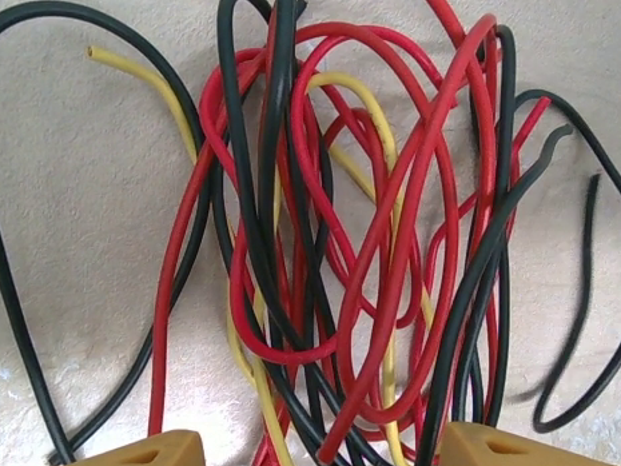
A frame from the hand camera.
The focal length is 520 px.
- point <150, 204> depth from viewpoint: 14 centimetres
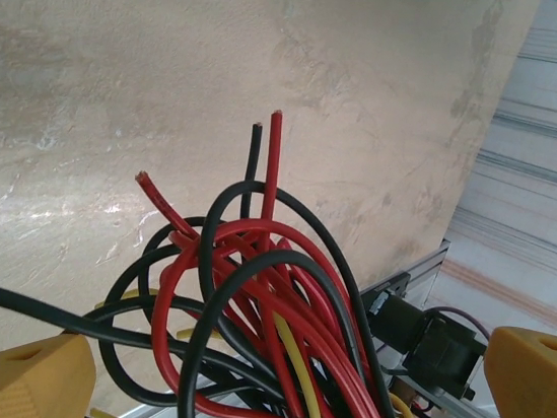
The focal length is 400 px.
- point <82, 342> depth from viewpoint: 9 centimetres
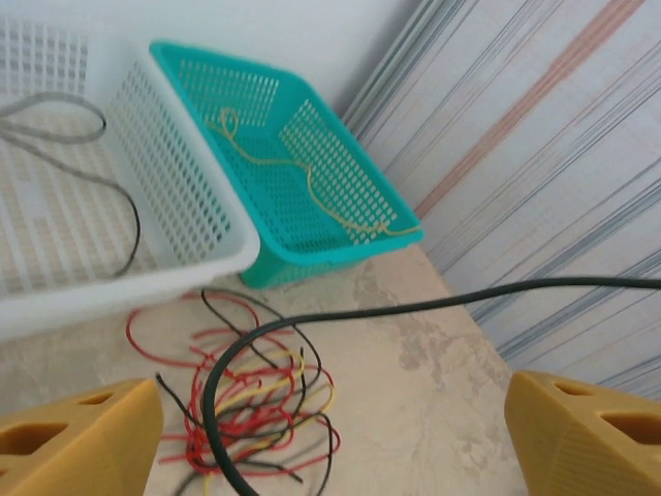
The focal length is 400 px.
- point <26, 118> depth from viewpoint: 43 centimetres
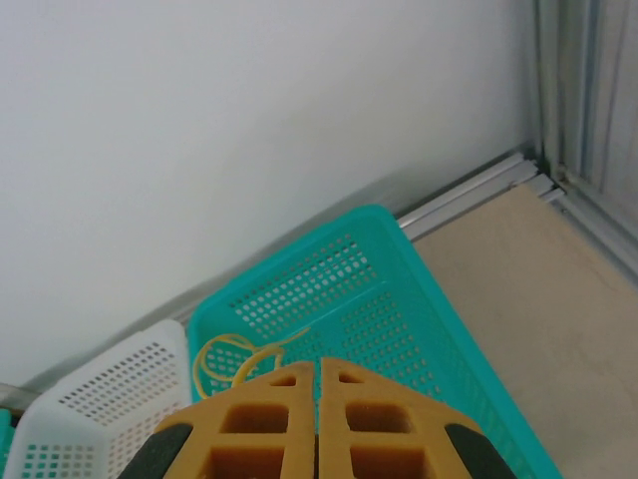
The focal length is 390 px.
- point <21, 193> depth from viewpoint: 42 centimetres
